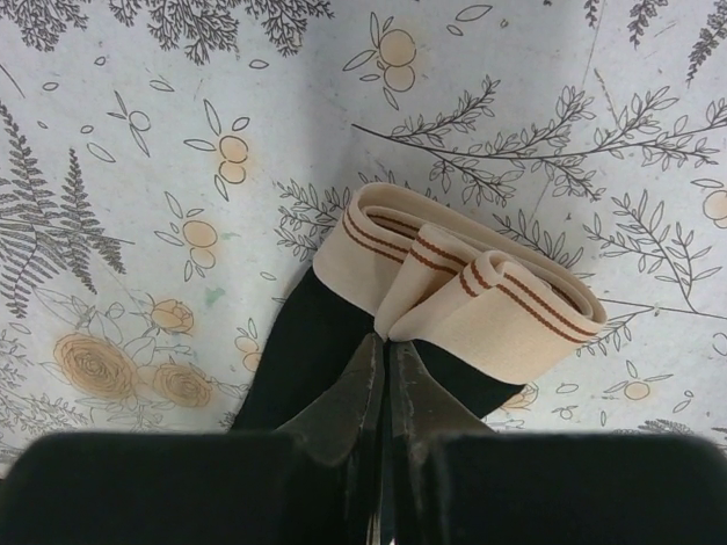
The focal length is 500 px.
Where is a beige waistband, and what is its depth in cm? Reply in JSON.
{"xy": [459, 291], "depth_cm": 13.4}
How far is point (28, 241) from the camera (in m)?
0.193
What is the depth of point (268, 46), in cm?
14.2
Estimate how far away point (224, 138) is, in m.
0.159
